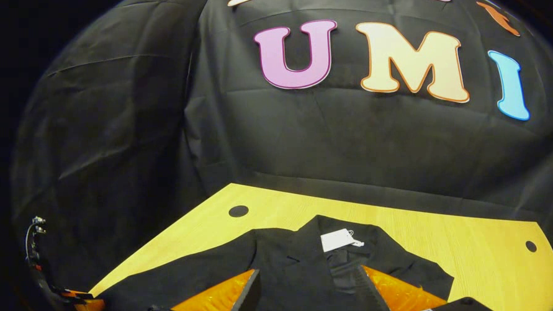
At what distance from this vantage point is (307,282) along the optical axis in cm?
26.4

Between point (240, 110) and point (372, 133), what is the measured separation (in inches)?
20.08

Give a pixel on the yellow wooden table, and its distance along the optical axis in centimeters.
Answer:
(468,250), 24.2 centimeters

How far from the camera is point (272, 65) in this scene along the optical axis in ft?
2.30

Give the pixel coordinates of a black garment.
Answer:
(294, 306)

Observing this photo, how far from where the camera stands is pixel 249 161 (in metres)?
0.88

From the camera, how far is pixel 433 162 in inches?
20.94

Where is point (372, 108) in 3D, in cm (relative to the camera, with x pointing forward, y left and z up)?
(59.3, -29.3, 18.4)

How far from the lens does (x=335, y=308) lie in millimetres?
196

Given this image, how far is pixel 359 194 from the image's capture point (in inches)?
27.25

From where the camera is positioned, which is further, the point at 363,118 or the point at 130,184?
the point at 130,184

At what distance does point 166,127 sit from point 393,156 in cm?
90.3

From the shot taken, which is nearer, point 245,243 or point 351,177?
point 245,243

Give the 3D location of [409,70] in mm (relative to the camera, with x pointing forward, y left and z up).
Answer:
(490, -386, 333)

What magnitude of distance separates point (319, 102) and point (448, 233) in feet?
1.93

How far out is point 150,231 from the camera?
0.76 meters

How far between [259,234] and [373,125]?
1.662 feet

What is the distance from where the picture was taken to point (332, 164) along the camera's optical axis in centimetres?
71.4

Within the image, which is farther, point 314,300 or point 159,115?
point 159,115
